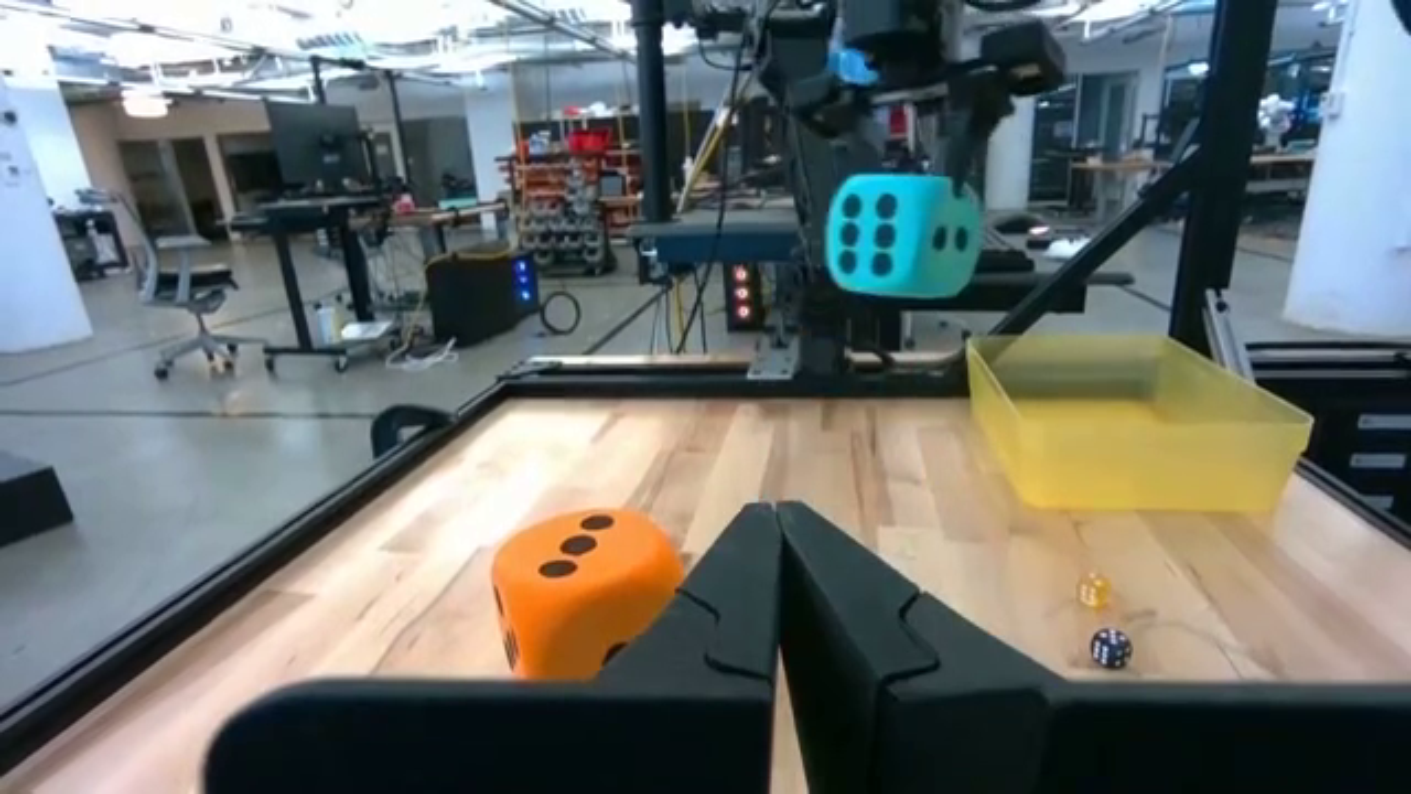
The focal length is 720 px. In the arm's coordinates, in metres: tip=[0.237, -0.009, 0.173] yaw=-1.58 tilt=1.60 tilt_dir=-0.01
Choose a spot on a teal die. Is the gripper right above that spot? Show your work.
Teal die: at (905, 245)
Where the gripper would land: below the image
Gap right in the image ~ 0.115 m
Gap up in the image ~ 0.380 m
Image right, in the arm's axes = (cos(yaw), sin(yaw)) = (cos(-1.58), sin(-1.58)) = (-0.009, -1.000)
Image up, in the arm's axes = (-sin(yaw), cos(yaw)) = (1.000, -0.009)
Move = gap right * image right + gap up * image up = 0.115 * (-0.009, -1.000) + 0.380 * (1.000, -0.009) = (0.379, -0.118) m
Target = tip + move = (0.237, -0.009) + (0.379, -0.118) = (0.616, -0.127) m
Length of the move = sqrt(0.379**2 + (-0.118)**2) = 0.397 m
Lined up (within 0.02 m)? 0.397 >= 0.02, so no
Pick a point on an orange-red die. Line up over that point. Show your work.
Orange-red die: at (585, 572)
Where the gripper would land: below the image
Gap right in the image ~ -0.075 m
Gap up in the image ~ 0.178 m
Image right, in the arm's axes = (cos(yaw), sin(yaw)) = (cos(-1.58), sin(-1.58)) = (-0.009, -1.000)
Image up, in the arm's axes = (-sin(yaw), cos(yaw)) = (1.000, -0.009)
Move = gap right * image right + gap up * image up = -0.075 * (-0.009, -1.000) + 0.178 * (1.000, -0.009) = (0.179, 0.073) m
Target = tip + move = (0.237, -0.009) + (0.179, 0.073) = (0.416, 0.064) m
Length of the move = sqrt(0.179**2 + 0.073**2) = 0.193 m
Lined up to begin with (within 0.02 m)? 0.193 >= 0.02, so no
